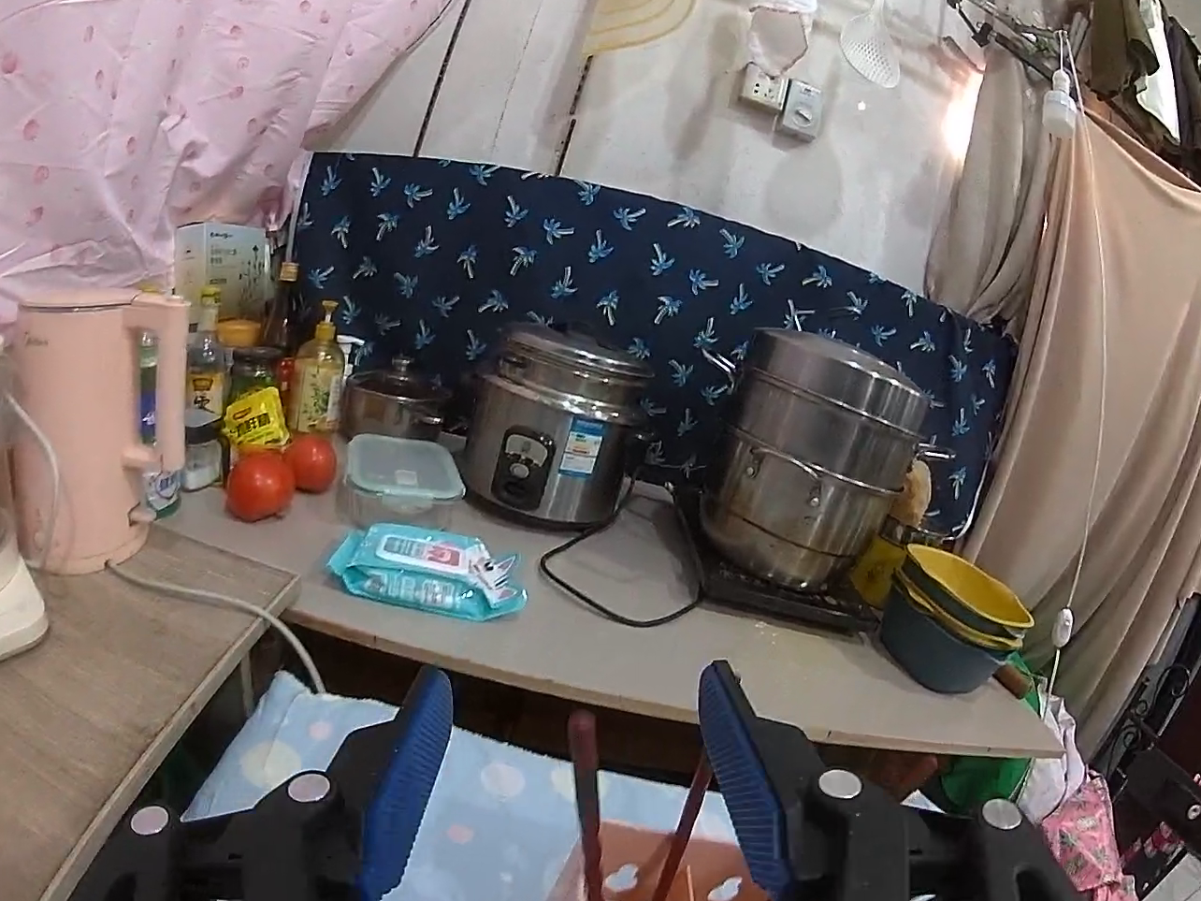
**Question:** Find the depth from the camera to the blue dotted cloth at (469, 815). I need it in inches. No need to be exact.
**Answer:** 14

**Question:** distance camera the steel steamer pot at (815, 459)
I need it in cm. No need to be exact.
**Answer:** 66

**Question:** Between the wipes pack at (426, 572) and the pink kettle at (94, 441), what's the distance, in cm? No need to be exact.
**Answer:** 35

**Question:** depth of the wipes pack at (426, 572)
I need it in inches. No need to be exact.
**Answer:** 22

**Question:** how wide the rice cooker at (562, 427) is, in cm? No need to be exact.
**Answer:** 22

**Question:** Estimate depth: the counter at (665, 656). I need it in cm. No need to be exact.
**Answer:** 60

